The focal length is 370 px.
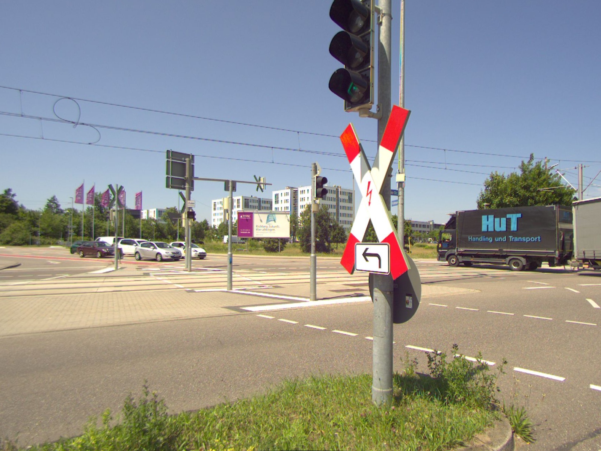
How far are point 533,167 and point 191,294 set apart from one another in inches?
1595

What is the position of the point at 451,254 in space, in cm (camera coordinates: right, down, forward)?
(1062, 196, 2573)

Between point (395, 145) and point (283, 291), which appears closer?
point (395, 145)

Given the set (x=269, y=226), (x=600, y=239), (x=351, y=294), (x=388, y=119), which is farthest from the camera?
(x=269, y=226)

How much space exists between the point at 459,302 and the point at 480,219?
17574 mm

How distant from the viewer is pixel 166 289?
11716mm

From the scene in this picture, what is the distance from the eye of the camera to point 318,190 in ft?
30.5

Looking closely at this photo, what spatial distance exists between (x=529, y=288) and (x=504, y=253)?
1314 cm

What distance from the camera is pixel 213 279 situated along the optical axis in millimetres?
15193

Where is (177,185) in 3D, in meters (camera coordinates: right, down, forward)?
(-7.23, -2.25, 21.86)

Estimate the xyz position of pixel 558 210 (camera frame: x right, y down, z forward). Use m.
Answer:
(14.34, -0.81, 20.27)

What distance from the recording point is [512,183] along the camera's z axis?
3817cm

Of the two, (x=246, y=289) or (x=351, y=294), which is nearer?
(x=351, y=294)

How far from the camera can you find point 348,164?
3.38m

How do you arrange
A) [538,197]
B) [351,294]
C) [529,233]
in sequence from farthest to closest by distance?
[538,197]
[529,233]
[351,294]

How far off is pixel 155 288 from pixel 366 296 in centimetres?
701

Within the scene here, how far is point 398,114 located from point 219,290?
9.66 metres

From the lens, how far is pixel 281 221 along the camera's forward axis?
189 feet

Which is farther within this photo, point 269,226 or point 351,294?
point 269,226

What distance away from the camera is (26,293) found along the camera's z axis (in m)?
11.1

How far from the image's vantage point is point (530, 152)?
132ft

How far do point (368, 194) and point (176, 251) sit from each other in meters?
27.5

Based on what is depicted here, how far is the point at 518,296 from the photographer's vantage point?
942 centimetres
